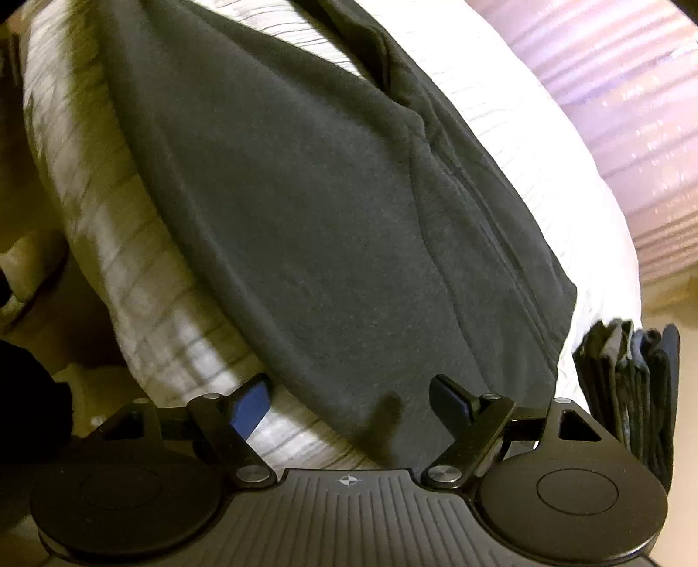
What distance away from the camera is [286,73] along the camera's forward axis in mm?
187

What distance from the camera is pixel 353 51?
249 millimetres

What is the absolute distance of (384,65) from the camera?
0.786 ft

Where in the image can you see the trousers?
(327, 244)

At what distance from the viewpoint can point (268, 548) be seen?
0.038 meters

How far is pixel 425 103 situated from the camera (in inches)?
9.35

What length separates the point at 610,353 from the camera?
1.039 feet

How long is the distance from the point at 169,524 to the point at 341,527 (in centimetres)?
2.9

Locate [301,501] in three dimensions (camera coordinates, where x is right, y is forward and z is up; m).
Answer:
(-0.006, 0.049, -0.037)

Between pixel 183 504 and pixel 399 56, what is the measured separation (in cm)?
33.3

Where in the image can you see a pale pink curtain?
(624, 109)

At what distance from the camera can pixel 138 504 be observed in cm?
4.1

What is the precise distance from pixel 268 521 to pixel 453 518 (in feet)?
0.103

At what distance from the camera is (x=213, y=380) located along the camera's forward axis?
135mm

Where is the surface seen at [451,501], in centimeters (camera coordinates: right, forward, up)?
(2.1, 4.7, -3.7)
